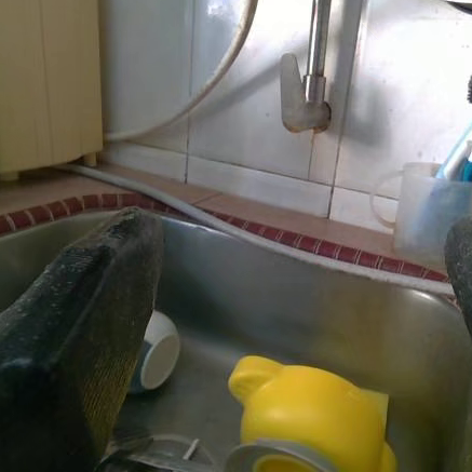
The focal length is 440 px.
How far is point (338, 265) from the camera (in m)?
0.375
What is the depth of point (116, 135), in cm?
56.7
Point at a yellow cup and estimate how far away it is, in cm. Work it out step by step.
Position in the image: (311, 407)
Edges: (230, 391), (383, 436)
Apparent size = √((383 - 230)² + (436 - 391)²) = 159 px
Actual size ≈ 11.5 cm
Distance from the camera = focal length · actual size / apparent size = 440 · 11.5 / 159 = 31.8 cm
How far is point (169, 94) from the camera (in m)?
0.527
